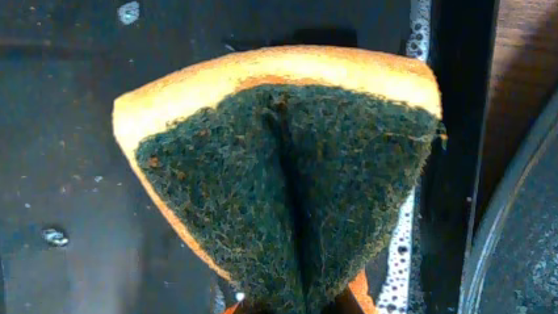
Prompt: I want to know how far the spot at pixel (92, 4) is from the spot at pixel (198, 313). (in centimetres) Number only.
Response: 11.5

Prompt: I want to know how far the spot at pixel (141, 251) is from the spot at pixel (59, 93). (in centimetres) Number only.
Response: 6.2

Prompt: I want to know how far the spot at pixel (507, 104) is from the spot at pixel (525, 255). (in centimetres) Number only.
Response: 5.4

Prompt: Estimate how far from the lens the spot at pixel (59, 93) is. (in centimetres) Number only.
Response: 14.7

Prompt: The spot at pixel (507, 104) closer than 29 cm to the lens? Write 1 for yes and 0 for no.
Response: 1

